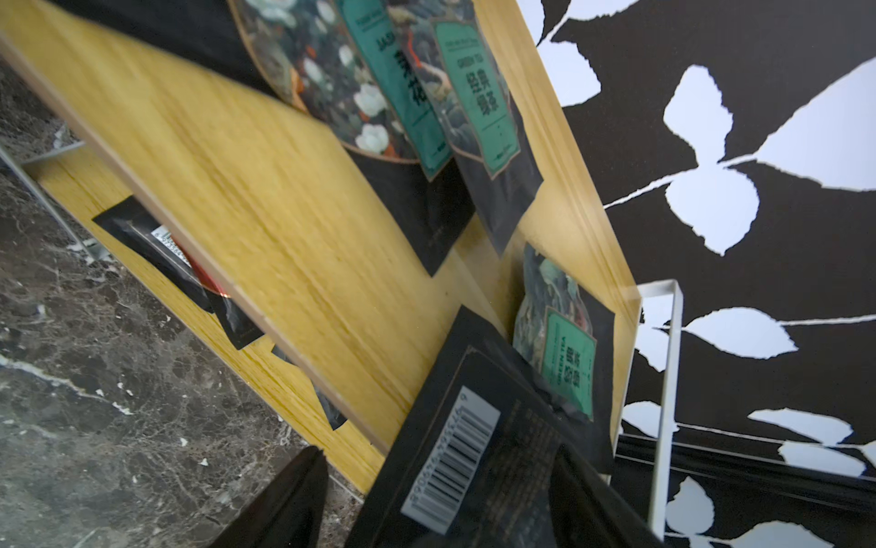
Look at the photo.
[request] TCP to the green-labelled sachet at (567, 354), side/vertical/depth components? Round it.
[reply] Head 2 inches right, 0 inches up and 2 inches forward.
[request] With respect to the gripper, is the barcode sachet at (492, 418) located on the left or on the right?
[reply] Right, as far as I can tell.
[request] What's the z-distance of the barcode sachet at (492, 418) from the camera? Round it.
[reply] The barcode sachet at (492, 418) sits about 4 inches away.
